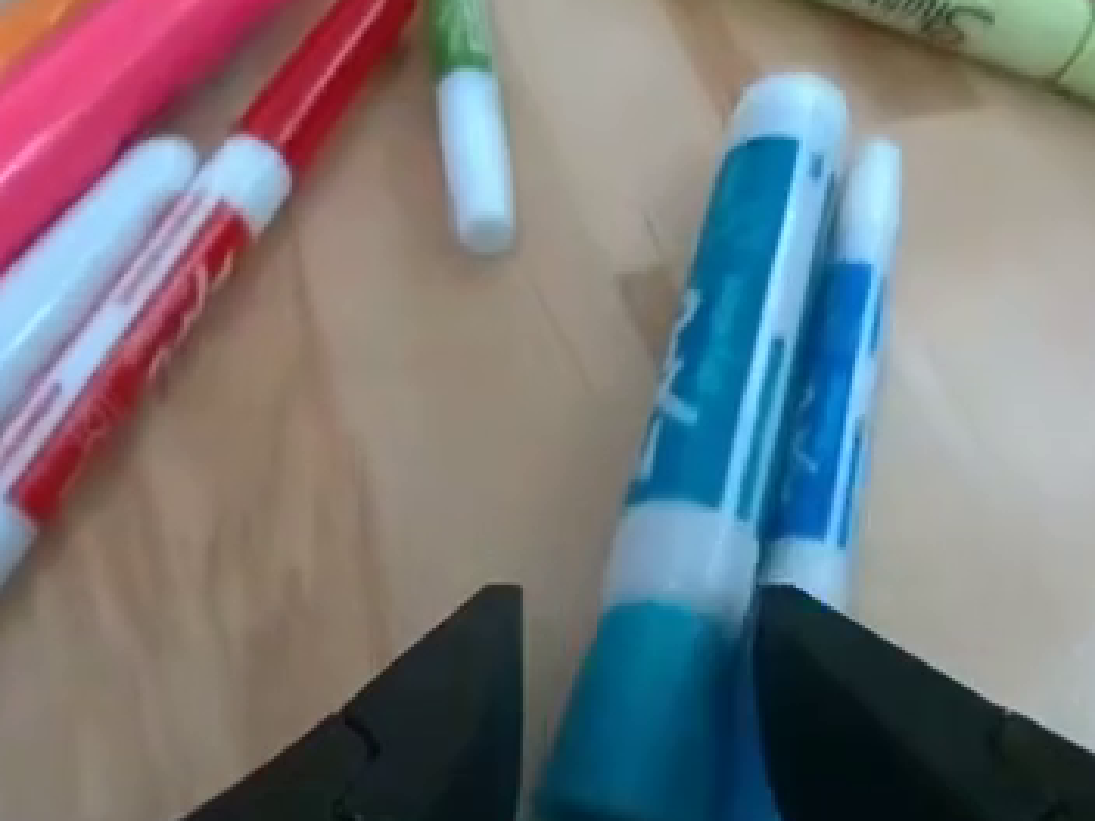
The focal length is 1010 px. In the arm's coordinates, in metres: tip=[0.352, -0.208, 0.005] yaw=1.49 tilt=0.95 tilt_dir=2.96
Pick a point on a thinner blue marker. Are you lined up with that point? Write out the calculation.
Thinner blue marker: pixel (825, 424)
Where the gripper would land, going straight down: (647, 636)
Offset right in the image ≈ 0.025 m
Offset up in the image ≈ 0.029 m
Image right, in the arm's axes = (cos(yaw), sin(yaw)) = (cos(1.49), sin(1.49)) = (0.081, 0.997)
Image up, in the arm's axes = (-sin(yaw), cos(yaw)) = (-0.997, 0.081)
Move = offset right × image right + offset up × image up = 0.025 × (0.081, 0.997) + 0.029 × (-0.997, 0.081) = (-0.027, 0.027) m
New position = tip + move = (0.352, -0.208) + (-0.027, 0.027) = (0.325, -0.181) m
Length of the move = √((-0.027)² + 0.027²) = 0.038 m
Lined up (within 0.02 m)? 0.038 ≥ 0.02, so no
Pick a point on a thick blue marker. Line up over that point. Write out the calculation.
Thick blue marker: pixel (689, 483)
Where the gripper would land, going straight down: (647, 636)
Offset right in the image ≈ 0.005 m
Offset up in the image ≈ 0.016 m
Image right, in the arm's axes = (cos(yaw), sin(yaw)) = (cos(1.49), sin(1.49)) = (0.081, 0.997)
Image up, in the arm's axes = (-sin(yaw), cos(yaw)) = (-0.997, 0.081)
Move = offset right × image right + offset up × image up = 0.005 × (0.081, 0.997) + 0.016 × (-0.997, 0.081) = (-0.016, 0.006) m
New position = tip + move = (0.352, -0.208) + (-0.016, 0.006) = (0.336, -0.202) m
Length of the move = √((-0.016)² + 0.006²) = 0.017 m
Lined up before moving (within 0.02 m)? 0.017 < 0.02, so yes
